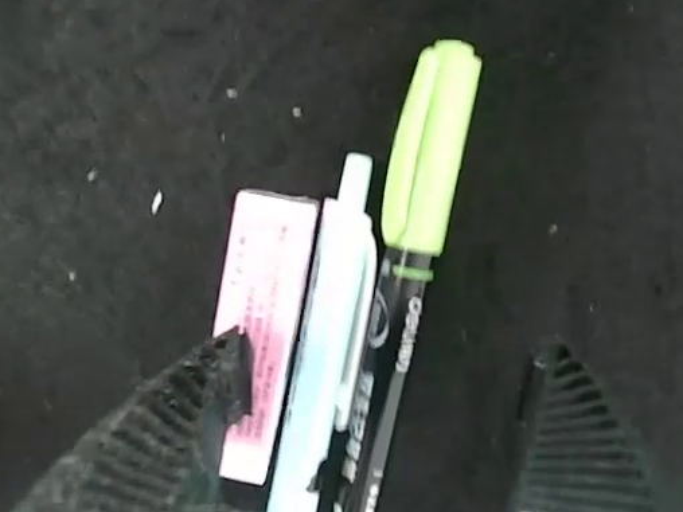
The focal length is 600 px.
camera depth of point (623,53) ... 12.3cm
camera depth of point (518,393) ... 13.2cm
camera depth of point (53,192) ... 12.6cm
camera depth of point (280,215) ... 12.2cm
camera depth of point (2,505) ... 13.4cm
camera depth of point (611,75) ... 12.4cm
